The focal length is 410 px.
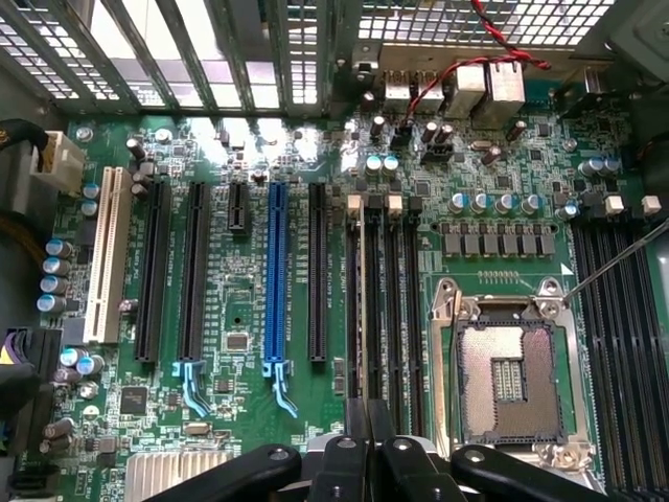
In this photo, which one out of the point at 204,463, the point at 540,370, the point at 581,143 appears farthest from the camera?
the point at 581,143

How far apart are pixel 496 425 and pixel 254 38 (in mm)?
209

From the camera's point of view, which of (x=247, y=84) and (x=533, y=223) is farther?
(x=533, y=223)

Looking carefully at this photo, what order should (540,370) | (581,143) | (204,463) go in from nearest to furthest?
(204,463) → (540,370) → (581,143)

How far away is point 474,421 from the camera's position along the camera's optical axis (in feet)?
0.651

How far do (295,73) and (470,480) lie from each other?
178 mm

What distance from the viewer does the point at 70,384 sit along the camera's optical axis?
0.194 meters

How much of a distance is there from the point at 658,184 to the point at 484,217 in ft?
0.327

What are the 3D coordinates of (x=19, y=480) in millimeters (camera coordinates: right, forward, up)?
(-138, 179, -99)

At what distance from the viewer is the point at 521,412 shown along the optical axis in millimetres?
201

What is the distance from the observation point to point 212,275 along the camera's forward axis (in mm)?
209

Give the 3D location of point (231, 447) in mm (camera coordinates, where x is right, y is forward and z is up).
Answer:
(-48, 192, -90)

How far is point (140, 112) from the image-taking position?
22.5 centimetres

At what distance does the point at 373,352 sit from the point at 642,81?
20.3 centimetres

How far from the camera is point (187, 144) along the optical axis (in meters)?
0.224

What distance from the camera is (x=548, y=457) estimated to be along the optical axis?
195 mm

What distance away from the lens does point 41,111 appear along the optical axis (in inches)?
8.32

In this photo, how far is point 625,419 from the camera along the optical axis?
202 millimetres

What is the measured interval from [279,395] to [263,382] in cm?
1.7

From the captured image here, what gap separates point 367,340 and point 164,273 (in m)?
0.107

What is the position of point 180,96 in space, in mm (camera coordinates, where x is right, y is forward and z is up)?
(-81, 216, 84)
